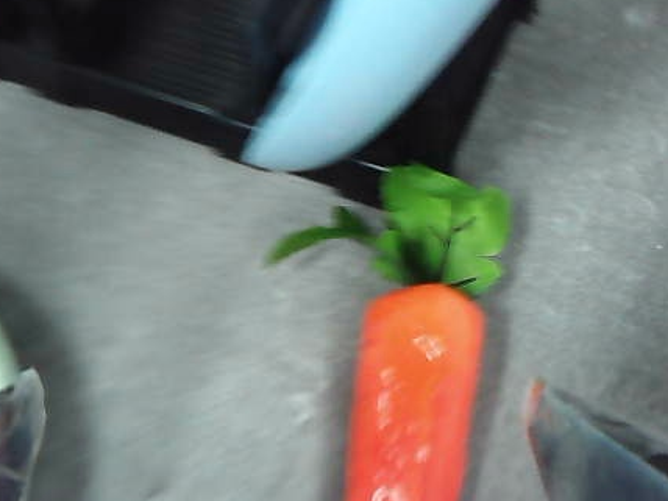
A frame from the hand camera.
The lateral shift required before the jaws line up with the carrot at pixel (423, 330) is 0.040 meters right.
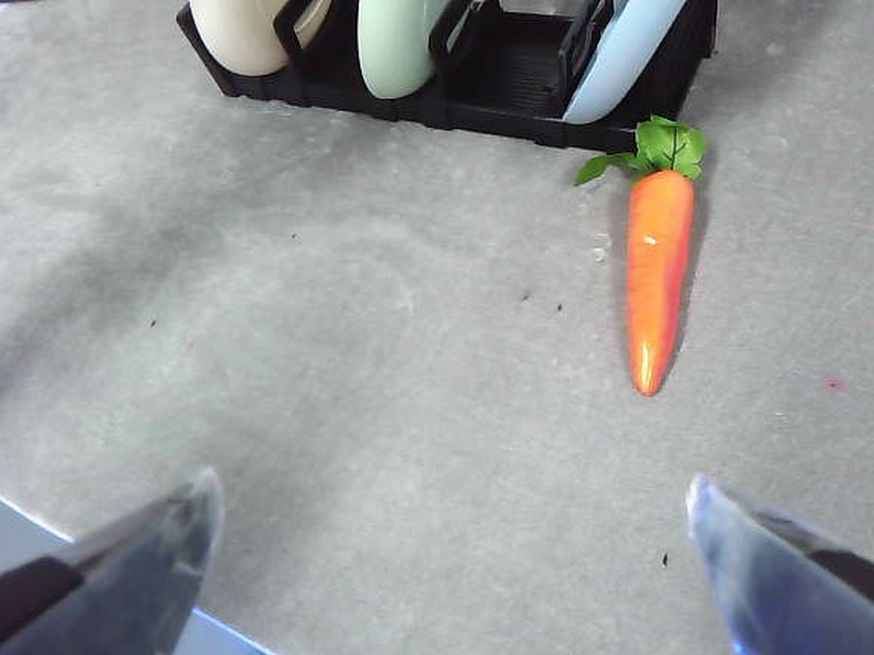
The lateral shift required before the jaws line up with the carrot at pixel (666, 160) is 0.131 meters right.
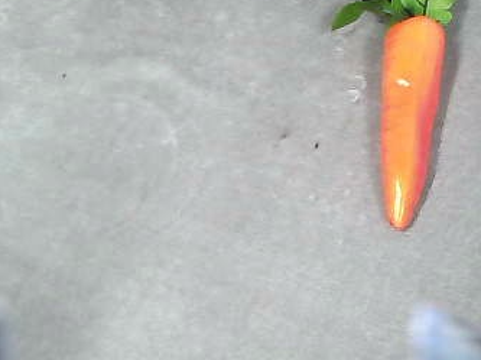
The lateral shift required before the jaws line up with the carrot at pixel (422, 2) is 0.137 meters right.
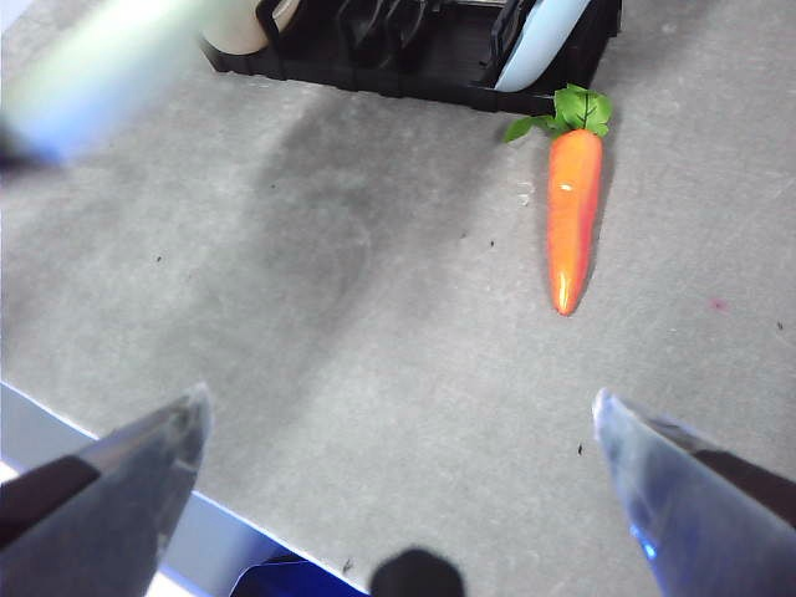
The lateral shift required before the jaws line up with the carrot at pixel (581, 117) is 0.133 meters right.
